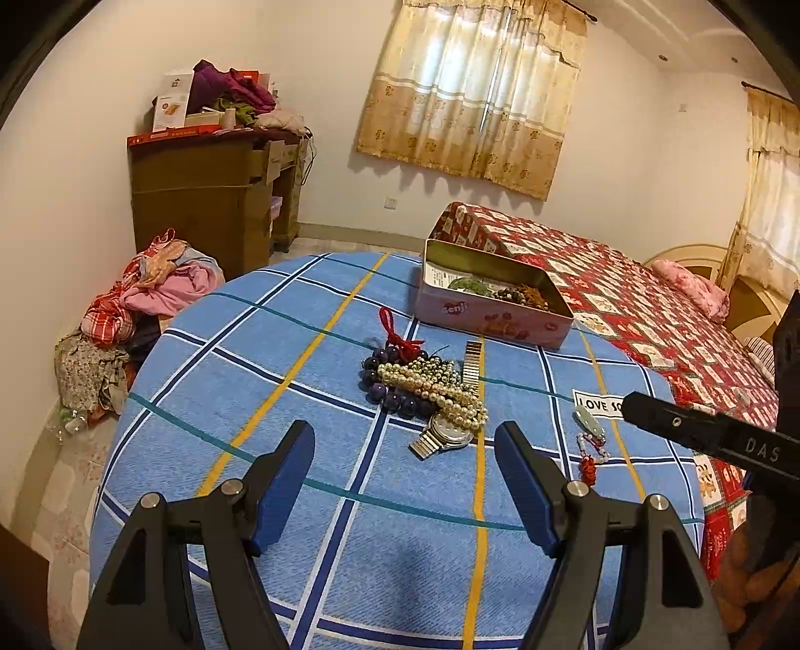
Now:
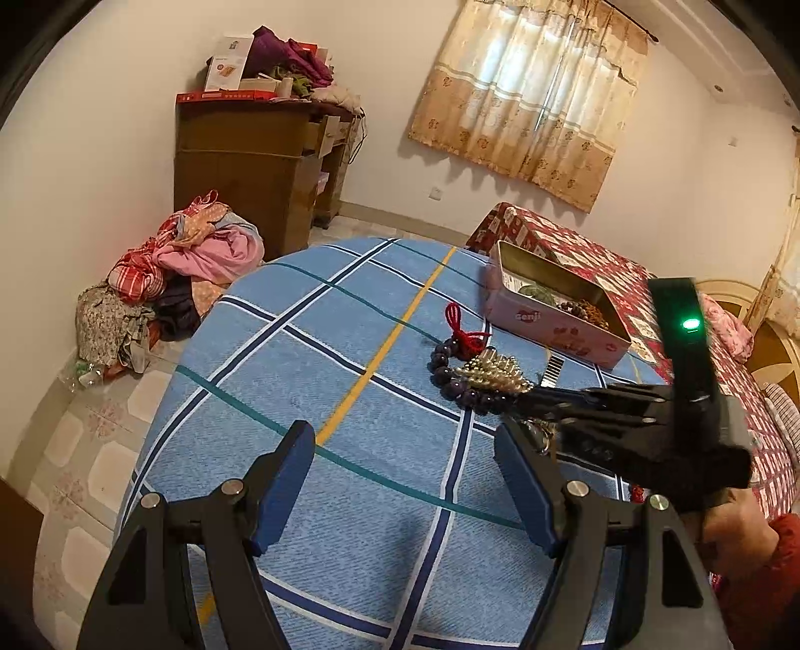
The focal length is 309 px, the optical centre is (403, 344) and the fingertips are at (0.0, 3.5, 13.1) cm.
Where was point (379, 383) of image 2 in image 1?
[296, 390]
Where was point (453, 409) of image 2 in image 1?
[369, 406]
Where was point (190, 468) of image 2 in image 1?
[136, 475]
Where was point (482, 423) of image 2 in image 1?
[399, 418]
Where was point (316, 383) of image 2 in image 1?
[238, 395]
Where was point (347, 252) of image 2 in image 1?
[277, 273]
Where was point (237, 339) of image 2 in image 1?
[174, 364]
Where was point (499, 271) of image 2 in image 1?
[423, 270]
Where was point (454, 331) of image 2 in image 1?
[389, 335]
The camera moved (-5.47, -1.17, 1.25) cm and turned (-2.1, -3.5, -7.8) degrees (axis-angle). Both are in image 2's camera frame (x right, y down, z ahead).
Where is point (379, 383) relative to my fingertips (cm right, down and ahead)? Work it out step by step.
Same point in image 1: (296, 390)
Lens distortion: too large to triangulate
Depth ≈ 21.7 cm
Right of the camera = (x − centre x) × depth ÷ focal length = (379 − 403) × 21.7 ÷ 309 = -1.7 cm
Down from the camera = (y − centre y) × depth ÷ focal length = (383 − 344) × 21.7 ÷ 309 = 2.7 cm
Offset = (right, down, depth) − fingertips = (-1.7, 2.7, 21.7) − (0.0, 3.5, 13.1) = (-1.7, -0.8, 8.6) cm
Would closing now pinch that exact spot? no
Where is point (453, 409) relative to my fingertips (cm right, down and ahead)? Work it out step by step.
Same point in image 1: (369, 406)
Lens distortion: small
With the camera's turn undone = (369, 406) rotated by (2.1, 3.5, 7.8) degrees = (381, 390)
Shift in x = 381 − 453 = -72 px
Pixels from centre = 381 − 403 = -22 px
Depth = (focal length × move right − pixels from centre × move ahead) ÷ shift = (309 × (-5.47) − (-22) × 1.25) ÷ (-72) = (-1690.23 − (-27.5)) ÷ (-72) = -1662.73 ÷ (-72) = 23.1 cm
Right of the camera ≈ 3.9 cm
Down from the camera ≈ 4.9 cm
Offset = (right, down, depth) − fingertips = (3.9, 4.9, 23.1) − (0.0, 3.5, 13.1) = (3.9, 1.4, 10.0) cm
Would closing now pinch that exact spot? no
